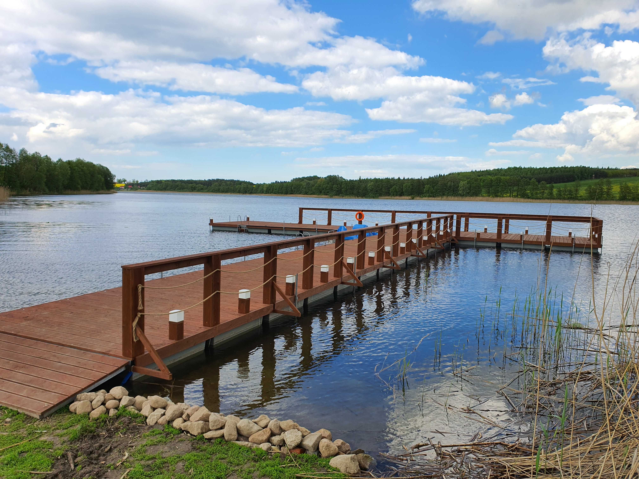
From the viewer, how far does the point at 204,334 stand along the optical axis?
6578 millimetres

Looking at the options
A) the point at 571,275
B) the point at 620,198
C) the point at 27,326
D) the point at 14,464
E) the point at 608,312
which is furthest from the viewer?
the point at 620,198

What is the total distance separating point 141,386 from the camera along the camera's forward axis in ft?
18.2

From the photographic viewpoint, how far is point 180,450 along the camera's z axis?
151 inches

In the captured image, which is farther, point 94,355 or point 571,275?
point 571,275

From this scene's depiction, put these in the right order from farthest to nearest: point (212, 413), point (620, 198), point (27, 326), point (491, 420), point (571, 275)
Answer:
point (620, 198)
point (571, 275)
point (27, 326)
point (491, 420)
point (212, 413)

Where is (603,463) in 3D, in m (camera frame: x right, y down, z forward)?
(1.83, 1.45, 2.94)

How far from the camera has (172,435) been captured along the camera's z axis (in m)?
4.06

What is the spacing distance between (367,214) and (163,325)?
1898 inches

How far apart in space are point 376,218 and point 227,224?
21769 millimetres

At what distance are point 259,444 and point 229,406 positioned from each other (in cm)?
143

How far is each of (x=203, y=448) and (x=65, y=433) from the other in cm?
125

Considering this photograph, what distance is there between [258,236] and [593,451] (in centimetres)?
2428

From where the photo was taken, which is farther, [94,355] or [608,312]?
[608,312]

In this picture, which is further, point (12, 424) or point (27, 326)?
point (27, 326)

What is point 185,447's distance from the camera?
3900 millimetres

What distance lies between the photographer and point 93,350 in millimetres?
5516

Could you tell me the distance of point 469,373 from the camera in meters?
6.54

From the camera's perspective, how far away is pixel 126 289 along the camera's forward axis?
528 centimetres

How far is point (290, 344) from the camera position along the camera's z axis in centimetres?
778

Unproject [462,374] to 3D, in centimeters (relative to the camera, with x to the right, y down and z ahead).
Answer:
(203, 192, 649)

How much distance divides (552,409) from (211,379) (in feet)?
13.9

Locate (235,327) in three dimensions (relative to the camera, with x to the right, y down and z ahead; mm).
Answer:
(-1340, 1401, 7277)
